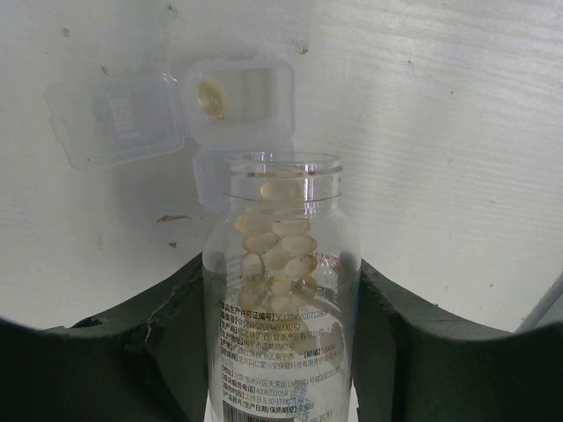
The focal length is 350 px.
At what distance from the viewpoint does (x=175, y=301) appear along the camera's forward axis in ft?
0.289

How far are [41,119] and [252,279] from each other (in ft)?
0.383

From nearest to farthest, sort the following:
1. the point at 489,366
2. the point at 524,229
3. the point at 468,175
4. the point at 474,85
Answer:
the point at 489,366
the point at 474,85
the point at 468,175
the point at 524,229

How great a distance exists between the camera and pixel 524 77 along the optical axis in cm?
14.4

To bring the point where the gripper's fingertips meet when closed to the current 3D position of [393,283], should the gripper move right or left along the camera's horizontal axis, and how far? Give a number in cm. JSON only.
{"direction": "right", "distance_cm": 3.2}

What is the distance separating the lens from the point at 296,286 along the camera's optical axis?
9.4 cm

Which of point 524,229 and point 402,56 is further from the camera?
point 524,229

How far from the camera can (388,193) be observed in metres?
0.171

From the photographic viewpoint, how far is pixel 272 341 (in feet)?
0.309

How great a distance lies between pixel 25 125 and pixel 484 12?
188 mm

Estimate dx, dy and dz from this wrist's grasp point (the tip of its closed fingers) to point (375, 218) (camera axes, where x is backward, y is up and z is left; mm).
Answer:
(-29, 16, -48)

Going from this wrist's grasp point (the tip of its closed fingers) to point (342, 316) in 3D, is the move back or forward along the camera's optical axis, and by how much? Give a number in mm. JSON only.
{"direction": "back", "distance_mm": 48}

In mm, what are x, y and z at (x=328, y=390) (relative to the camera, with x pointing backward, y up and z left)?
(-102, -53, -14)

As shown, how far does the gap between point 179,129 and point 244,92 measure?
0.032 m

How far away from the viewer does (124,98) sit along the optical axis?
138 mm

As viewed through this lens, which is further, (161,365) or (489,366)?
(161,365)

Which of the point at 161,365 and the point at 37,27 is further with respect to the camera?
the point at 37,27

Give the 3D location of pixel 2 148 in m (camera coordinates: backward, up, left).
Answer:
(-0.146, 0.028, 0.119)

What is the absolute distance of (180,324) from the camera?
0.088 m

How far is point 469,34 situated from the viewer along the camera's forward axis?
0.440 feet

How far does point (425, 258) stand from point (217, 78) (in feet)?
0.479

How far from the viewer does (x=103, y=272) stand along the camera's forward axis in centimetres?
18.6

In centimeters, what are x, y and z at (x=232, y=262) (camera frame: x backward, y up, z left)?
(-9.8, -1.4, 1.4)

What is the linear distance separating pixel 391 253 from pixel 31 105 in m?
0.183

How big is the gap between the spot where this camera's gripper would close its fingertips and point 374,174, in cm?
6.0

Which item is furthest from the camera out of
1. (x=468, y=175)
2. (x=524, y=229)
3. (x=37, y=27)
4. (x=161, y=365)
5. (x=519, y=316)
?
(x=519, y=316)

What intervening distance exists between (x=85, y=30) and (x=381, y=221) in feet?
0.500
